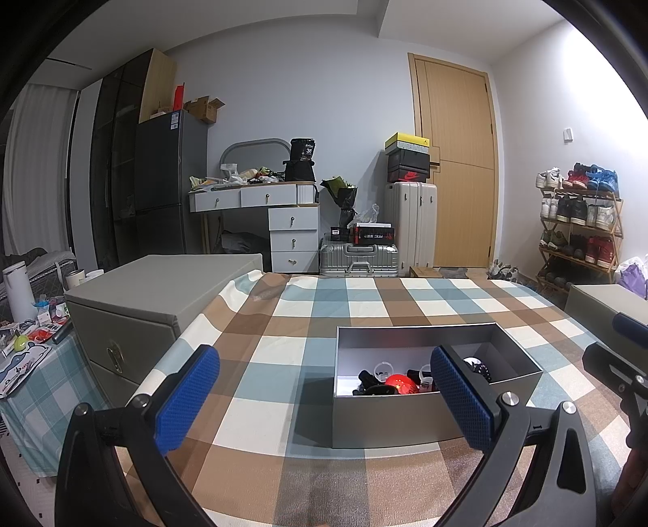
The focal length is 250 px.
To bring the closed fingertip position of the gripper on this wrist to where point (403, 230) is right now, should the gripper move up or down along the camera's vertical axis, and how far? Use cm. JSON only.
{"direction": "up", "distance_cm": 34.7}

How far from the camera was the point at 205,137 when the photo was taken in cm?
181.6

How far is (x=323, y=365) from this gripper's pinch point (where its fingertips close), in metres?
0.16

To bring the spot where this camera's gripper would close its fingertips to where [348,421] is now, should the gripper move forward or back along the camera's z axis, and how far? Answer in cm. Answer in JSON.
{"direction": "forward", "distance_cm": 2.4}

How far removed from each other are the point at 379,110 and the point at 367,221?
1.06 m

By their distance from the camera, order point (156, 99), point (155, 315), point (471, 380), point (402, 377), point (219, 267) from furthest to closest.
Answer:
point (156, 99), point (219, 267), point (155, 315), point (402, 377), point (471, 380)

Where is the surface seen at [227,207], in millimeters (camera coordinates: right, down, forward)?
(-682, -483, 1608)

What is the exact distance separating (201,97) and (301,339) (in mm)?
2369

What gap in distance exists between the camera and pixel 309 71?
1.66 metres

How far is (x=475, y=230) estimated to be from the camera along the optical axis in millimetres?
2072

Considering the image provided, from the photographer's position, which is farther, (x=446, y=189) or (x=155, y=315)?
(x=446, y=189)

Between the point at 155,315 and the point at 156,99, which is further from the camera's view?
the point at 156,99

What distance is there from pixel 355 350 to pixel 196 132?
2186 mm

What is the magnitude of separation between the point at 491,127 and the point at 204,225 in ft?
9.31

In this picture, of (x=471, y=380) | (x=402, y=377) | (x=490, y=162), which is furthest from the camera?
(x=490, y=162)

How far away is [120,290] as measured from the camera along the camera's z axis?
1.207 ft

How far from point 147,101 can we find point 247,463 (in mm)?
2592

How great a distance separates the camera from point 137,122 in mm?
1387

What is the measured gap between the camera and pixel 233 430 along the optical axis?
0.585ft

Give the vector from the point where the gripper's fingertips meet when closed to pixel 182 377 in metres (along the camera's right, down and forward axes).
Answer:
(-0.051, 0.002, -0.056)

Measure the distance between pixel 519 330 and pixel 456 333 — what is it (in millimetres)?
204

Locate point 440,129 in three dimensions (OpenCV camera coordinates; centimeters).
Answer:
(105.0, -133.7, 180.0)

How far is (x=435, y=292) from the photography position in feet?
1.60

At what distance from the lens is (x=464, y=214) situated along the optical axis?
2.03 m

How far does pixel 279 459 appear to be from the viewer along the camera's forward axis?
15.4cm

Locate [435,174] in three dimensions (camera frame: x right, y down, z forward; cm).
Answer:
(98.5, -90.9, 194.1)

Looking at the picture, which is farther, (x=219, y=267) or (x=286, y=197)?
(x=286, y=197)
